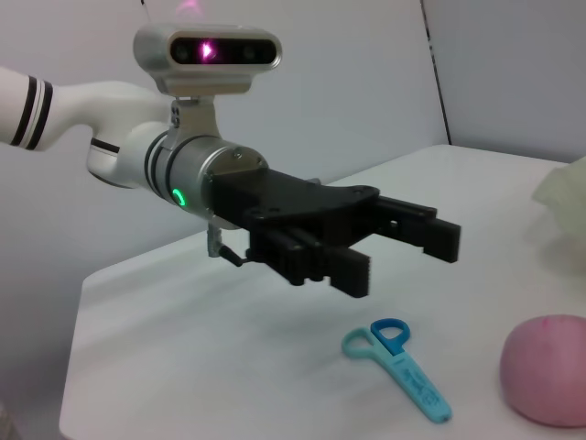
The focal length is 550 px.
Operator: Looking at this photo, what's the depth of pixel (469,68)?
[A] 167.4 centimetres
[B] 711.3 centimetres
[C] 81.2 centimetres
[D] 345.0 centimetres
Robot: [C]
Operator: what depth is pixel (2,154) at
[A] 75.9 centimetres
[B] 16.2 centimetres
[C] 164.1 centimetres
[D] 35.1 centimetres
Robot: [A]
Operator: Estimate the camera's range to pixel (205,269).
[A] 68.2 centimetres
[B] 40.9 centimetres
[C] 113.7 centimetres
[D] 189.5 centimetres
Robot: [A]
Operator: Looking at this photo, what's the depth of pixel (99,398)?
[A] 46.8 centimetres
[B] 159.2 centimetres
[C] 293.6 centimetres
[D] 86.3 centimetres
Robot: [A]
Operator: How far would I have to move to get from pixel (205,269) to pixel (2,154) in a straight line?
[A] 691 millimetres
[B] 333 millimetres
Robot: [B]
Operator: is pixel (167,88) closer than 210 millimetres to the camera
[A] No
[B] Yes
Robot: [A]
